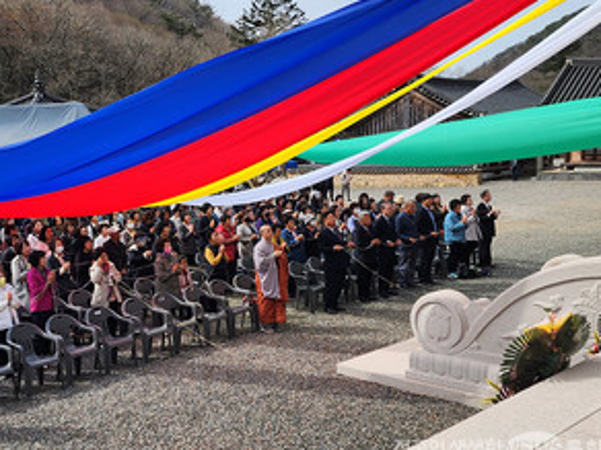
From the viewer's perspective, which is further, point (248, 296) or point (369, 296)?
point (369, 296)

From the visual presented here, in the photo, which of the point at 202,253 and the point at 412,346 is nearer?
the point at 412,346

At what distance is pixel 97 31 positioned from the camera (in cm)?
5108

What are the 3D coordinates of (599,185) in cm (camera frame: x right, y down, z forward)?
(1190, -159, 3169)

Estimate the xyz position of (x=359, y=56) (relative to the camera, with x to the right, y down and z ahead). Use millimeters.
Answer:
(374, -1128, 4940)

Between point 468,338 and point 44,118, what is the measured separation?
19155 mm

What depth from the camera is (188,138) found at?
5.16 m

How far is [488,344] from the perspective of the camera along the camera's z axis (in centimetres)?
808

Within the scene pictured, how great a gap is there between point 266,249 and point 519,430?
267 inches

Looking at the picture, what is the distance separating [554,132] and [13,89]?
144 ft

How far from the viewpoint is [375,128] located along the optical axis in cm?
4154

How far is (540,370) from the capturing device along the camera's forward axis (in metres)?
5.58

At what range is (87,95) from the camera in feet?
149

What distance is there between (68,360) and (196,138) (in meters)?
4.31

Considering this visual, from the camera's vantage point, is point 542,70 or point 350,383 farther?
point 542,70

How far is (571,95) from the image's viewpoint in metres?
37.3

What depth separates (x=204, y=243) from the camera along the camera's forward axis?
51.7 feet

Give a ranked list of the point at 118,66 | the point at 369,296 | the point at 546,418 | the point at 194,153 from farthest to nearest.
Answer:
the point at 118,66, the point at 369,296, the point at 194,153, the point at 546,418

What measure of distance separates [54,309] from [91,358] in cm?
86

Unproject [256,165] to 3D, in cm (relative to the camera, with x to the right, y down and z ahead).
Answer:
(-38, -50, 605)

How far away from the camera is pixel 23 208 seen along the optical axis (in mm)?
6113

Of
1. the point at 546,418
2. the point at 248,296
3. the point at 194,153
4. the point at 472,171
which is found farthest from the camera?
the point at 472,171

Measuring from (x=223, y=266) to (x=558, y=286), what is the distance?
6.23m
